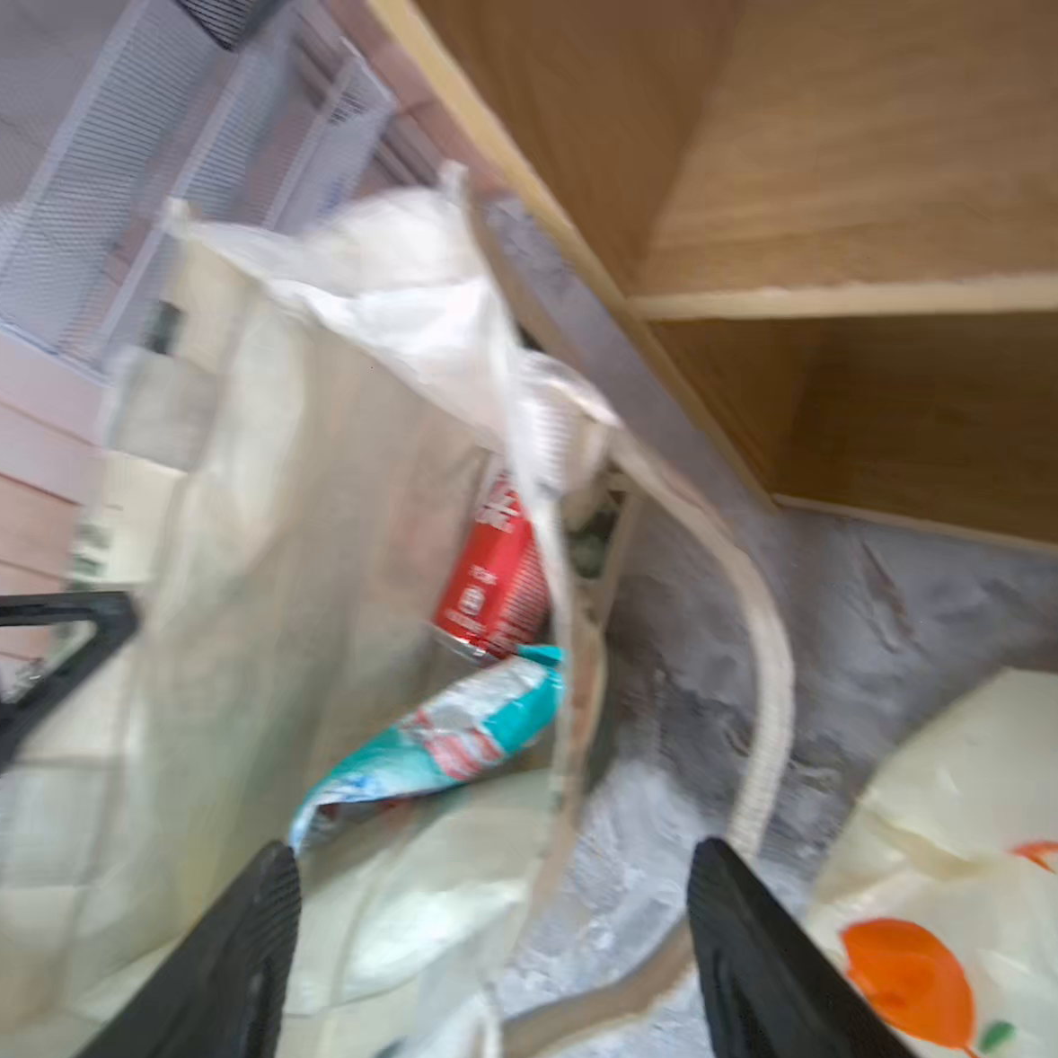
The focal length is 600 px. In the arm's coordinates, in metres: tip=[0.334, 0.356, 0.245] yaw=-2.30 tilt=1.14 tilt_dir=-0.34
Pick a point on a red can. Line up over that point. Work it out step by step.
Red can: pixel (493, 608)
Spot straight below the gripper: (819, 887)
Gap right in the image ≈ -0.139 m
Gap up in the image ≈ 0.137 m
Image right, in the arm's axes = (cos(yaw), sin(yaw)) = (cos(-2.30), sin(-2.30)) = (-0.666, -0.746)
Image up, in the arm's axes = (-sin(yaw), cos(yaw)) = (0.746, -0.666)
Move = gap right · image right + gap up · image up = -0.139 · (-0.666, -0.746) + 0.137 · (0.746, -0.666) = (0.195, 0.012) m
Goal = tip + move = (0.334, 0.356) + (0.195, 0.012) = (0.529, 0.368) m
Length of the move = √(0.195² + 0.012²) = 0.195 m
Lined up to begin with (within 0.02 m)? 0.195 ≥ 0.02, so no
